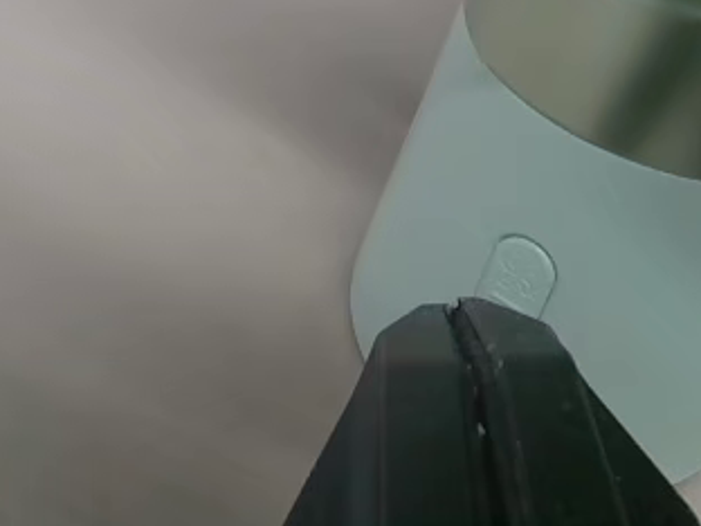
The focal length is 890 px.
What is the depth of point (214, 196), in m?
0.17
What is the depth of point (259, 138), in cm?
18.7
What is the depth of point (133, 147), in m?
0.17
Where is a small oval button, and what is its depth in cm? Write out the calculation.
Pixel: (515, 273)
Endpoints: (488, 260), (551, 288)
Apparent size = sqrt((551 - 488)**2 + (288 - 260)**2) = 69 px
Real size ~ 1.1 cm
Depth = focal length * real size / apparent size = 890 * 1.1 / 69 = 14.2 cm
